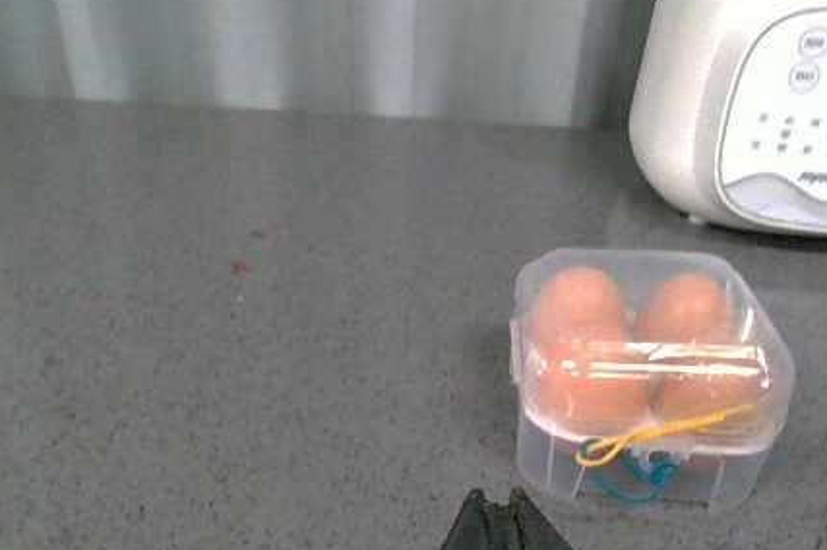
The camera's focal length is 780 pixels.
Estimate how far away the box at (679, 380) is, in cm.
28.3
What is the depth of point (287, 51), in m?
0.725
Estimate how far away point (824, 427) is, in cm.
34.9
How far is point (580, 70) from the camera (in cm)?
71.3
